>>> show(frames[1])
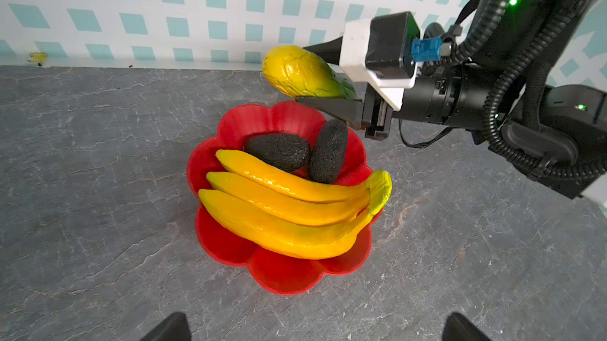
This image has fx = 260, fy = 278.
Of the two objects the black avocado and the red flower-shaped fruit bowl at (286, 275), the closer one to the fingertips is the red flower-shaped fruit bowl.
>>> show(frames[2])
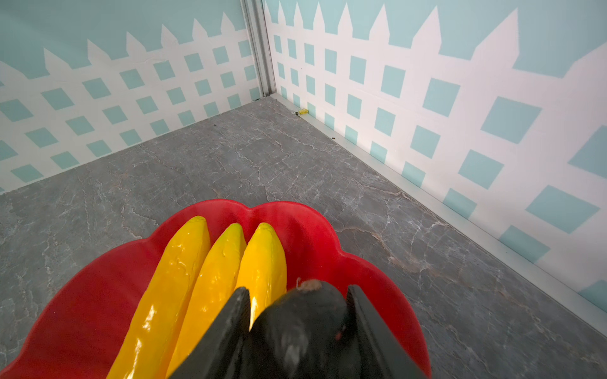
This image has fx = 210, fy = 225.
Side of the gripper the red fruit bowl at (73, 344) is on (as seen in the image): left
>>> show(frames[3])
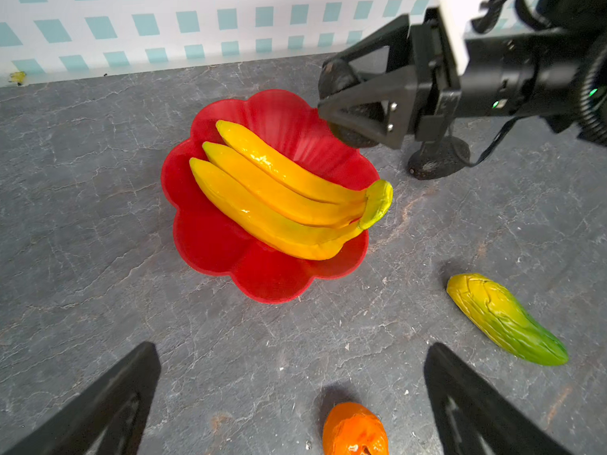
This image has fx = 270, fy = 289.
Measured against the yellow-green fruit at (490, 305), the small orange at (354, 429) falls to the left in the image.
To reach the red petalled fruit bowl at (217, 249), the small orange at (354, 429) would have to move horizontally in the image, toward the left.
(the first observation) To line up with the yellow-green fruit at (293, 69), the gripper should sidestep left.
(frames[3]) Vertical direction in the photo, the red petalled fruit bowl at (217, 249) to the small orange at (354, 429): down.
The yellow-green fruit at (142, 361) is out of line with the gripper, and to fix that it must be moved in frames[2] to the right.
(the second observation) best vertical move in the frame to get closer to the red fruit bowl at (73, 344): down
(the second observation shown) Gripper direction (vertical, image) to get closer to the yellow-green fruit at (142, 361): down.
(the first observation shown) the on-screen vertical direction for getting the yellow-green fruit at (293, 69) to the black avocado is down
